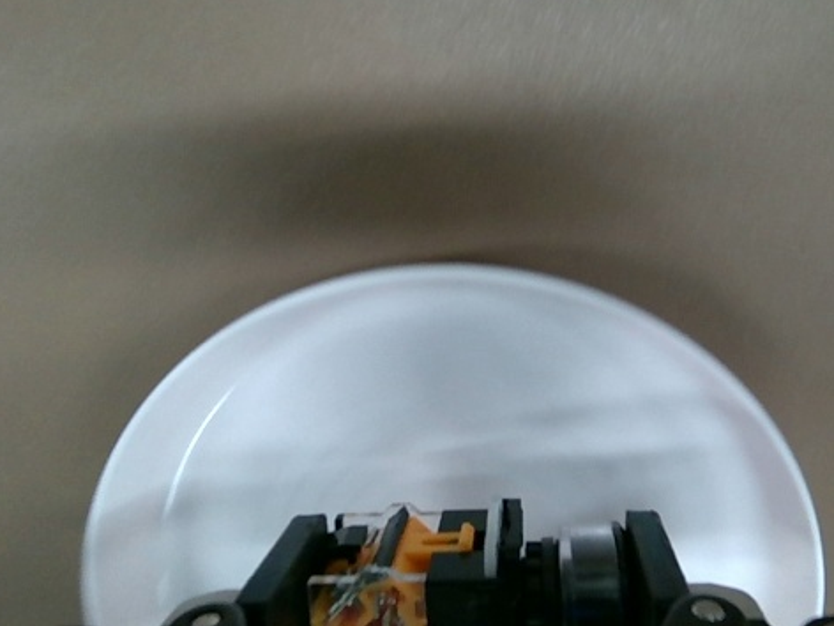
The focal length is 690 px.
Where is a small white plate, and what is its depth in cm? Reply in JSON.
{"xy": [451, 384], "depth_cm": 17.0}
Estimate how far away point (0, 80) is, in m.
0.15
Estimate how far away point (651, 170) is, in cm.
16.2
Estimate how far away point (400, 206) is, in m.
0.16
